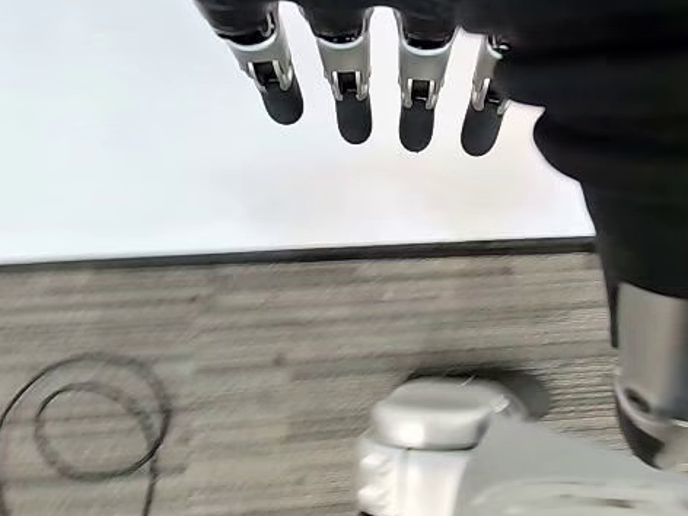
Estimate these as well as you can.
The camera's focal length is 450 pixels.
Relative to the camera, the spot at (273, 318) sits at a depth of fifty-eight centimetres.
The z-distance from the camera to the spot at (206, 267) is sixty centimetres.
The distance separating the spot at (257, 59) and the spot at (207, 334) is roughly forty-nine centimetres.
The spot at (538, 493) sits nineteen centimetres from the camera.
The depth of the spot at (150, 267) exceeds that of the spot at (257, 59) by forty-seven centimetres.
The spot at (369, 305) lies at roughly fifty-seven centimetres from the camera.
